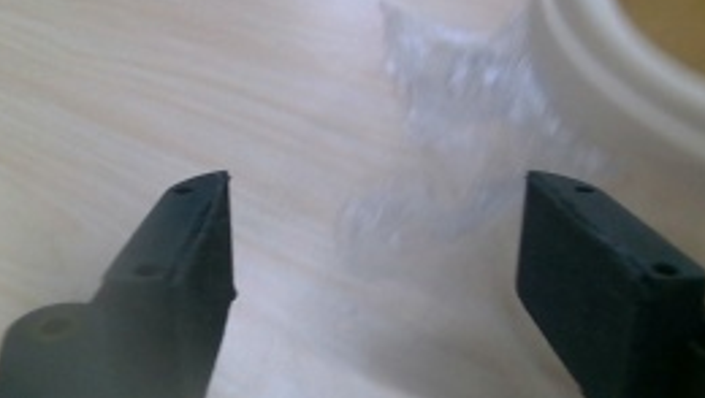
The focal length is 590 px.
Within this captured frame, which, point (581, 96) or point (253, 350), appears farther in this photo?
point (253, 350)

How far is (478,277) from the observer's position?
0.26m

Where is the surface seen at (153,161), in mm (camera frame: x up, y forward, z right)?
(20, 312, -107)

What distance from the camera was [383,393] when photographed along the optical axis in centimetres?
23.0

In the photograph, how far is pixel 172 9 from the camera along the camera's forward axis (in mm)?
393

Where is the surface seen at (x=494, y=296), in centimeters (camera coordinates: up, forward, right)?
(-4.0, 25.0, 5.9)

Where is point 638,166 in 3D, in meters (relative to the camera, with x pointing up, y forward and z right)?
(0.007, 0.130, 0.062)

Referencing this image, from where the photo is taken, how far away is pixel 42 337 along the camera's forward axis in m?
0.06

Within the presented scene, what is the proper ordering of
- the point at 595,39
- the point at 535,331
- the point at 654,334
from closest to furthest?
1. the point at 654,334
2. the point at 595,39
3. the point at 535,331

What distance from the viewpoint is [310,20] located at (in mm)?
373

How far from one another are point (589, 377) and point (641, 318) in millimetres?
15

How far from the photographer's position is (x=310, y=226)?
0.914ft

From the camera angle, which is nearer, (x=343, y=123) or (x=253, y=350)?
(x=253, y=350)

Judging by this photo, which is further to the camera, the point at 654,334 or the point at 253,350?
the point at 253,350

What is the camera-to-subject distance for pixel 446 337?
0.24m

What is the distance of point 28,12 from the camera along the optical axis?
40.7cm

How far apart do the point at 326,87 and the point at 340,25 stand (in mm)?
57

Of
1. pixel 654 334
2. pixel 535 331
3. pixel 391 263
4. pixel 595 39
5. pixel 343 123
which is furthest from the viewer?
pixel 343 123

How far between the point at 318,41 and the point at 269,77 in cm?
4.0

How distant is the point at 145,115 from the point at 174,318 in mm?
288

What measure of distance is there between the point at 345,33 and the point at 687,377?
12.45 inches

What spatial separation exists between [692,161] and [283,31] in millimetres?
292

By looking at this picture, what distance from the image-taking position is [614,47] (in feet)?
0.42
